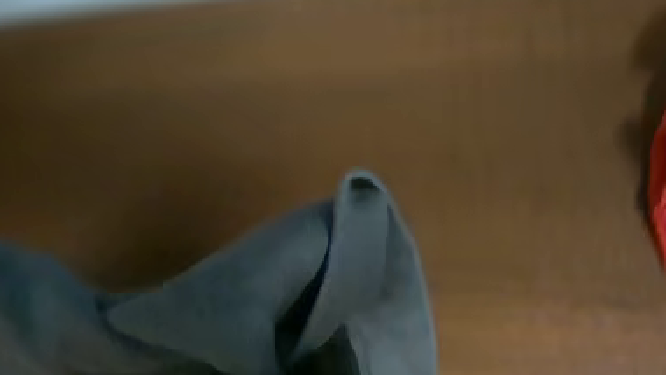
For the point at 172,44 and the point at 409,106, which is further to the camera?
the point at 172,44

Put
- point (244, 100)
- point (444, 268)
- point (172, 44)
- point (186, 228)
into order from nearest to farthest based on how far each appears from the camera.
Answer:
point (444, 268), point (186, 228), point (244, 100), point (172, 44)

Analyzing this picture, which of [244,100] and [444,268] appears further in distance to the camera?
[244,100]

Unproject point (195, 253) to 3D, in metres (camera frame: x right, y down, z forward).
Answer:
(-0.153, 0.073, 0.621)

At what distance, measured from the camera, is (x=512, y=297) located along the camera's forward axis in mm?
552

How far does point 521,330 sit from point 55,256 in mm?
512

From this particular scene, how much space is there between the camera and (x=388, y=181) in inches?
24.20

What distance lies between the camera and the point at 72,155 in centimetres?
70.0

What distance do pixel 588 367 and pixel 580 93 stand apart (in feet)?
0.890

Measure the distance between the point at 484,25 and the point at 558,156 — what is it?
0.586 feet

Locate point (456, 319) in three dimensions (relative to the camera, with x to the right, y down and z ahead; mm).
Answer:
(113, 123, 552)

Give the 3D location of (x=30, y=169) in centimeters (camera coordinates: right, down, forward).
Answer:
(-39.5, -2.3, 70.3)

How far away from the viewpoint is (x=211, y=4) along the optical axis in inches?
29.64

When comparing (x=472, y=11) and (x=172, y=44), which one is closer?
(x=472, y=11)

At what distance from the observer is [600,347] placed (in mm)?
525

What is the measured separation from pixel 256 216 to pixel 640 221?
0.373 m

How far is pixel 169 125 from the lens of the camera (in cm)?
69.1

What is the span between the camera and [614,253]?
552 mm

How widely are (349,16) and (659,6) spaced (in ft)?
1.101

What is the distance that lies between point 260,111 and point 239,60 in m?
0.084

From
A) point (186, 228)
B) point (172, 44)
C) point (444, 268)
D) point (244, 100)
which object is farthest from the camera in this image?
point (172, 44)

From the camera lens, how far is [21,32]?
0.804m

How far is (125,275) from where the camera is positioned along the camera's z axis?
62.5 cm
